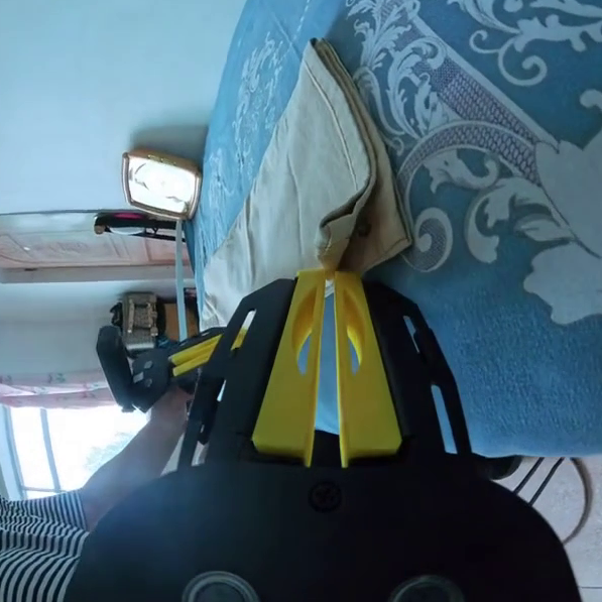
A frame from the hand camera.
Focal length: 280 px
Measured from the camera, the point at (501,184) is 13cm away.
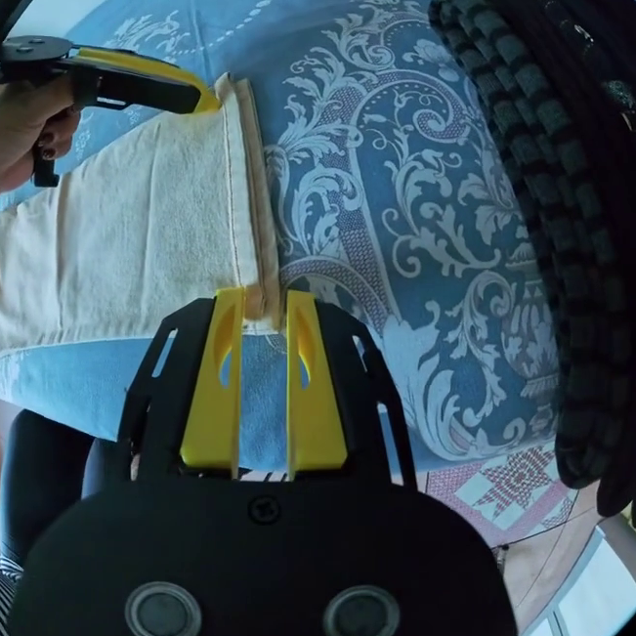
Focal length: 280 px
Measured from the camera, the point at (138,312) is 29cm away.
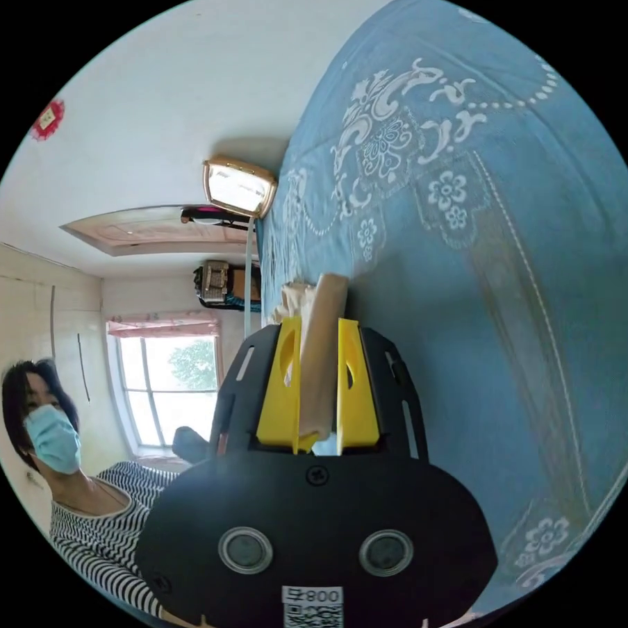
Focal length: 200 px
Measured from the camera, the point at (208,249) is 260cm away.
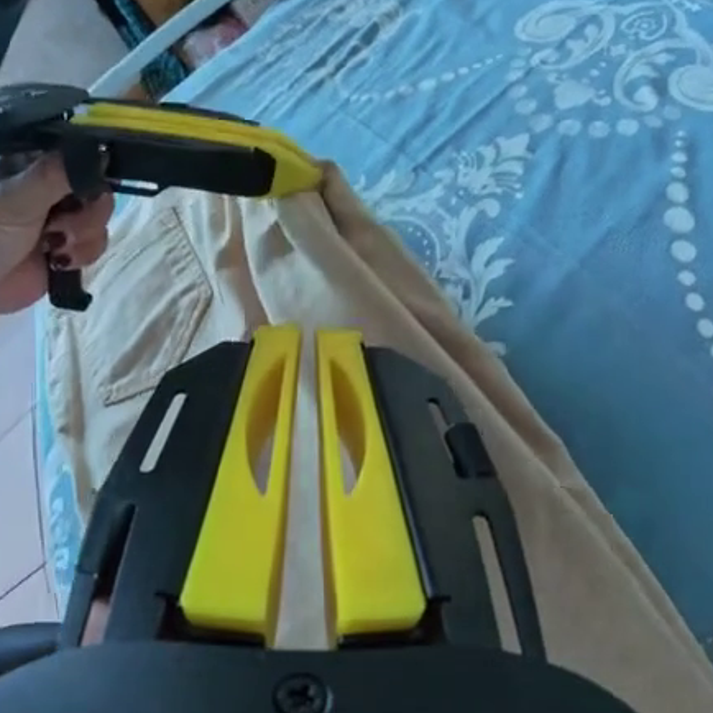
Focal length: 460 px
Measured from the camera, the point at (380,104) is 55cm away.
